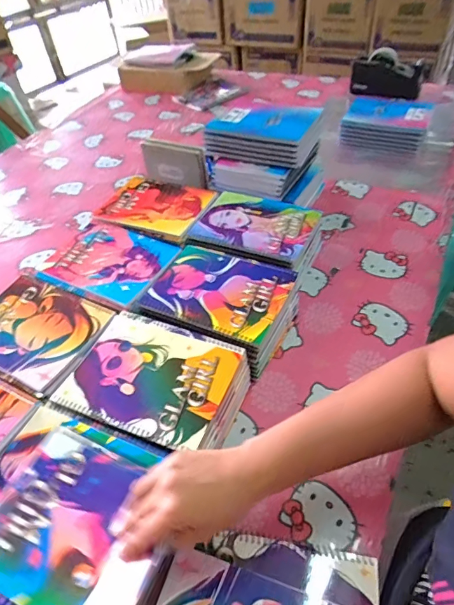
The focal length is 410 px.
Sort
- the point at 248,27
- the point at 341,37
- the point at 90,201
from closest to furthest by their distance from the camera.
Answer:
the point at 90,201
the point at 341,37
the point at 248,27

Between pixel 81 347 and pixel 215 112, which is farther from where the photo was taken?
pixel 215 112

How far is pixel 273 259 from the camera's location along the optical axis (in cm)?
66.7

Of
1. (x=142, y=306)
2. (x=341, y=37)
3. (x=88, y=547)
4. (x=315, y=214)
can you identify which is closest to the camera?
(x=88, y=547)

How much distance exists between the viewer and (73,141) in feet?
4.065

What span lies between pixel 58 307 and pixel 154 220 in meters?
0.247

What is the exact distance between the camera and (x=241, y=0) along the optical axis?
1.979m

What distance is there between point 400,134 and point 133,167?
67.4cm

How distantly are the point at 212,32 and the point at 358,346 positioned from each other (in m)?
2.260

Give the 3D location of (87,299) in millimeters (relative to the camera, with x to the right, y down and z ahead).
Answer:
(-213, -5, 632)

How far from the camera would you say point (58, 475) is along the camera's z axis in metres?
0.441

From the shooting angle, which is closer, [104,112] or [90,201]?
[90,201]

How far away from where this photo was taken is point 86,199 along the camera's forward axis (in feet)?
3.257

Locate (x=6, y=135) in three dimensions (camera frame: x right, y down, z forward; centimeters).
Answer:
(-128.0, -96.9, 240.9)

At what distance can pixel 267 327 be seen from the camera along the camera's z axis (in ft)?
1.861

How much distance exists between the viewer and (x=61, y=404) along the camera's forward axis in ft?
1.658

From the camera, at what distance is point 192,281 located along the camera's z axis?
0.640 m

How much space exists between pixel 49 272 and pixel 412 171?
882mm

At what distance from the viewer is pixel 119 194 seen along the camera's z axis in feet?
2.753

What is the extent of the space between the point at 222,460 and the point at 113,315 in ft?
1.024

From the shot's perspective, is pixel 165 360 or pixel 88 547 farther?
pixel 165 360

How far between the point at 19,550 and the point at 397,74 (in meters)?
1.377

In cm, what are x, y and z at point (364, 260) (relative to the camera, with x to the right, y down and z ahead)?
(25.6, -7.8, 77.3)
